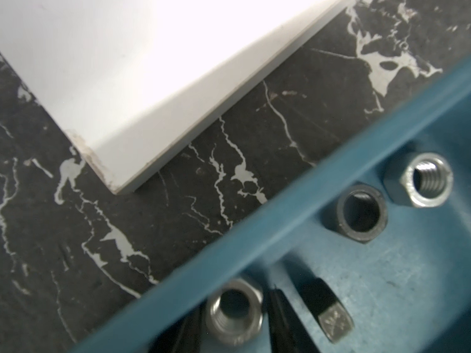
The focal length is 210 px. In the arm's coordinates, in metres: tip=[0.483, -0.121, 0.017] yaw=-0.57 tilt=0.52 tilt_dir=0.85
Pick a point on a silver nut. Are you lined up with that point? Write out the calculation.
Silver nut: at (234, 312)
Where the gripper would land: (236, 296)
Gap right in the picture ≈ -0.001 m
Gap up in the picture ≈ -0.008 m
Picture right, in the arm's axes = (cos(yaw), sin(yaw)) = (cos(-0.57), sin(-0.57)) = (0.842, -0.540)
Picture up, in the arm's axes = (-sin(yaw), cos(yaw)) = (0.540, 0.842)
Move = gap right × picture right + gap up × picture up = -0.001 × (0.842, -0.540) + (-0.008) × (0.540, 0.842) = (-0.005, -0.006) m
New position = tip + move = (0.483, -0.121) + (-0.005, -0.006) = (0.478, -0.127) m
Length of the move = √((-0.005)² + (-0.006)²) = 0.008 m
Lined up (within 0.02 m)? 0.008 < 0.02, so yes
